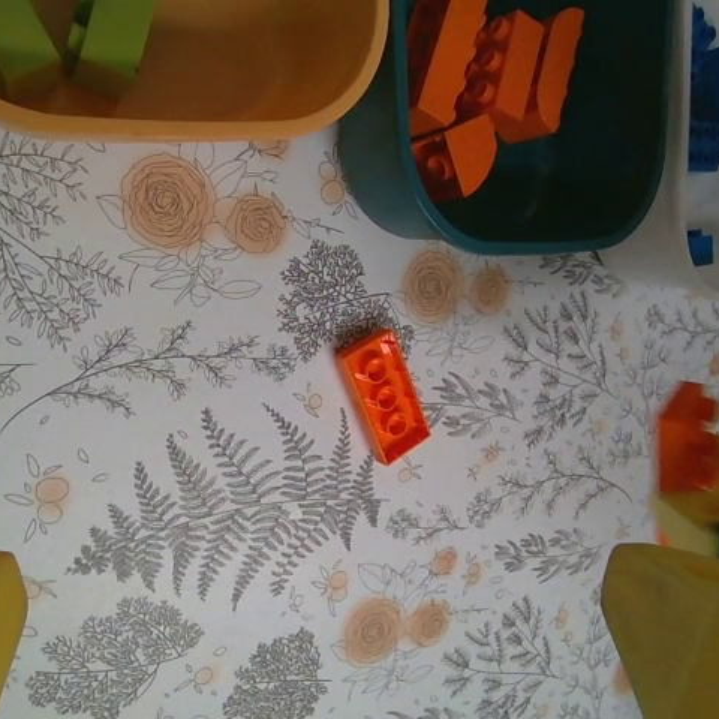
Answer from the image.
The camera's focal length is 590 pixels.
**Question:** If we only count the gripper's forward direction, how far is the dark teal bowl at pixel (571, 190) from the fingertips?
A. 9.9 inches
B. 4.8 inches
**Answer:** A

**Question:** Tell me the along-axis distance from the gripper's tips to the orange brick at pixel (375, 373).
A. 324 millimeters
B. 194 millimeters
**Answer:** B

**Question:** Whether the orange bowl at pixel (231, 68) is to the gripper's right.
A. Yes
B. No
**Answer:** B

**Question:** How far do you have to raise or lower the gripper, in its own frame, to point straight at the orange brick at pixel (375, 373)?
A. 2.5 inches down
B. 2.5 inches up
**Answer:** A

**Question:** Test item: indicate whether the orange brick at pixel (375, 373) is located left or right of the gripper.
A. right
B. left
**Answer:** A

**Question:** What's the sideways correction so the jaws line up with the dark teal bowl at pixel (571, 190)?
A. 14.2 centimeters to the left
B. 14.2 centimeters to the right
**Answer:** B

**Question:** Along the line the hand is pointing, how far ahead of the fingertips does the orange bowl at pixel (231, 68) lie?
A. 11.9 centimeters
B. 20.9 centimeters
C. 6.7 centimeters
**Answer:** B

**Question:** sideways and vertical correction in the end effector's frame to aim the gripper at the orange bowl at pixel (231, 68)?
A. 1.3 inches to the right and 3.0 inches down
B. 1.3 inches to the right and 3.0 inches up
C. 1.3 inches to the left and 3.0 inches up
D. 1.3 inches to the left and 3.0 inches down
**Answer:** C

